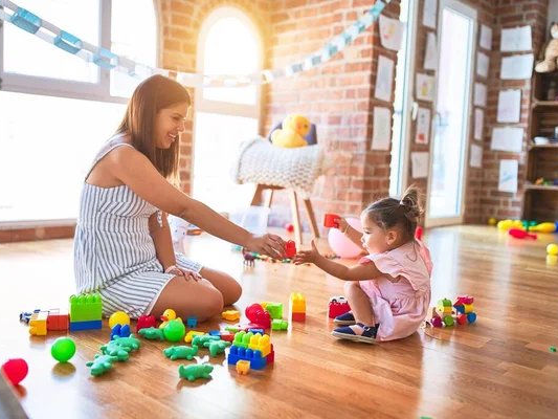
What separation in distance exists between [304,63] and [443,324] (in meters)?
2.14

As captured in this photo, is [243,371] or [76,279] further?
[76,279]

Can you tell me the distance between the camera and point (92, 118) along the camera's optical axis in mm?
3573

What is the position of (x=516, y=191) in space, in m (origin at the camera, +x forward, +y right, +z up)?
(5.67, 2.26, 0.17)

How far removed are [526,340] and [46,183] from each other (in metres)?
2.70

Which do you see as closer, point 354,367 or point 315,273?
point 354,367

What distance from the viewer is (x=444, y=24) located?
5.16 meters

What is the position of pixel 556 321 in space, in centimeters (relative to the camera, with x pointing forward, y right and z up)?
(210, 98, -39)

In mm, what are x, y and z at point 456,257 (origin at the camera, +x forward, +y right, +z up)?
(3499, 1047, -280)

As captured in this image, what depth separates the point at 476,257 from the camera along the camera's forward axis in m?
3.53

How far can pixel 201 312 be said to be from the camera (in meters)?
1.84

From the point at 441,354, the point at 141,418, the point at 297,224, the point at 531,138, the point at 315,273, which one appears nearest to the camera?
the point at 141,418

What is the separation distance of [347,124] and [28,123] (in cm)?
203

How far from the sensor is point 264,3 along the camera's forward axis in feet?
14.6

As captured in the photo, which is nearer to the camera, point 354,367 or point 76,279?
point 354,367

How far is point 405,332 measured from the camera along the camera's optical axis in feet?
5.90

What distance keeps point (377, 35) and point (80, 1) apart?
1.88m

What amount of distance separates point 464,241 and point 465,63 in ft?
6.79

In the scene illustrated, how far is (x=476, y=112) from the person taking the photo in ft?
18.7

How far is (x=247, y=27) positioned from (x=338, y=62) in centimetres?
76

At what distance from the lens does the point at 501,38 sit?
576 centimetres

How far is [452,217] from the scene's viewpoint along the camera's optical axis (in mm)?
5537

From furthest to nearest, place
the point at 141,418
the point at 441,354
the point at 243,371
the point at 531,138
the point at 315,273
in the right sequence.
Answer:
the point at 531,138, the point at 315,273, the point at 441,354, the point at 243,371, the point at 141,418
